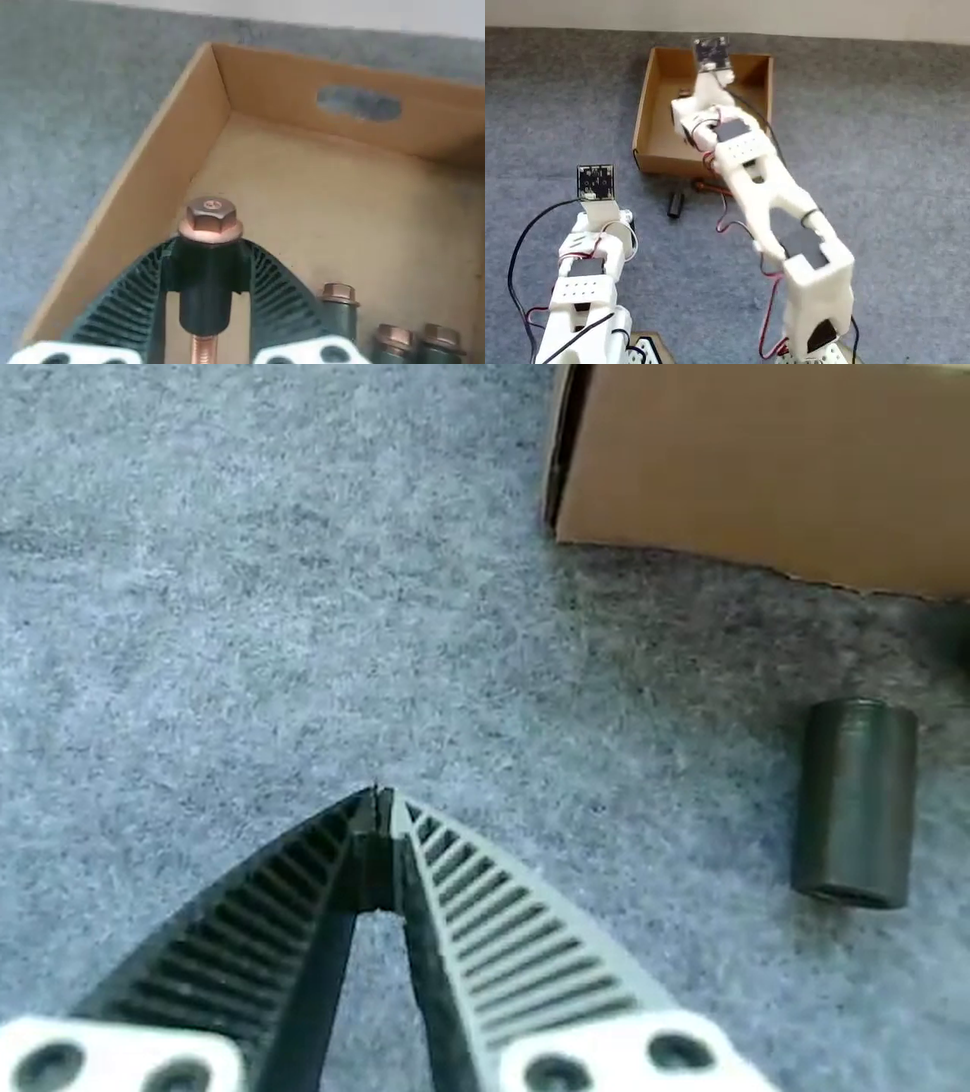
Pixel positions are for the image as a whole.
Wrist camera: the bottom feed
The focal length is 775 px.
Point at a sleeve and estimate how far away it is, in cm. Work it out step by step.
Position in the image: (856, 796)
Edge pixels: (847, 902), (865, 699)
Span in pixels = sqrt((865 - 847)^2 + (902 - 699)^2) = 204 px
True span ≈ 3.5 cm
Depth = focal length * true span / span in pixels = 775 * 3.5 / 204 = 13.3 cm
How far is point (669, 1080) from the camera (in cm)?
7.0
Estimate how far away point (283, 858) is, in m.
0.106
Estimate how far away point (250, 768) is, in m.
0.149
